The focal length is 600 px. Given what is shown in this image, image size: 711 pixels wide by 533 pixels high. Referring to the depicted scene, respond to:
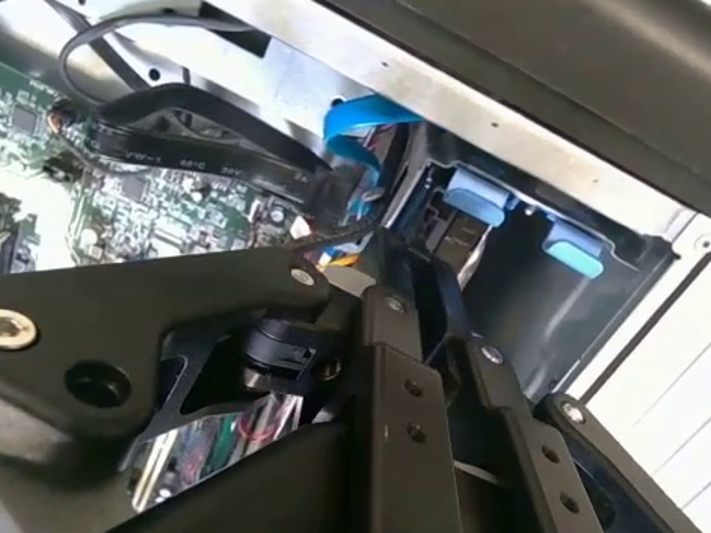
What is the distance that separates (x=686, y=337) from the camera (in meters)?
0.348

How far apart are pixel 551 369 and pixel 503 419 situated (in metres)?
0.105

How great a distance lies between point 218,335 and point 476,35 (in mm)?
83

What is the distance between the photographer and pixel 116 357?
0.073 m

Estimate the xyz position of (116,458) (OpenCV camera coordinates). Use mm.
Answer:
(-27, 22, 67)

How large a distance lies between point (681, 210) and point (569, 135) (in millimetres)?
34

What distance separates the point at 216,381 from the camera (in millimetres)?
104

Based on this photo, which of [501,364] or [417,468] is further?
[501,364]

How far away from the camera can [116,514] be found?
0.214 ft

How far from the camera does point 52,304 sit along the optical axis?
0.250 feet

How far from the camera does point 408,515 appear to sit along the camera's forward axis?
0.067 metres

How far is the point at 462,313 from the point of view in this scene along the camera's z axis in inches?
5.36

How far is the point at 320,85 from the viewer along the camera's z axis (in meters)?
0.201

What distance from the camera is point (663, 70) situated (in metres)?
0.127

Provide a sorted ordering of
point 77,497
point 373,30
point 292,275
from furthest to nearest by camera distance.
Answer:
point 373,30 > point 292,275 > point 77,497

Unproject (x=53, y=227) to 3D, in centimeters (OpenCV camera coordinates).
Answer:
(-16.1, -2.1, 32.7)

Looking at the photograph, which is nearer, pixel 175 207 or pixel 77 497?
pixel 77 497

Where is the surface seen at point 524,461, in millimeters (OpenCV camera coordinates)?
(25, 29, 86)

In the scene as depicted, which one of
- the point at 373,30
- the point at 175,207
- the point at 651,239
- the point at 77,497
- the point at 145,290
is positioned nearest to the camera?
the point at 77,497

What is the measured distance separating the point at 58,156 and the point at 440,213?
228 mm

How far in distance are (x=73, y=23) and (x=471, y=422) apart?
26.8 centimetres

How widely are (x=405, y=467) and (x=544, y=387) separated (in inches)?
5.16
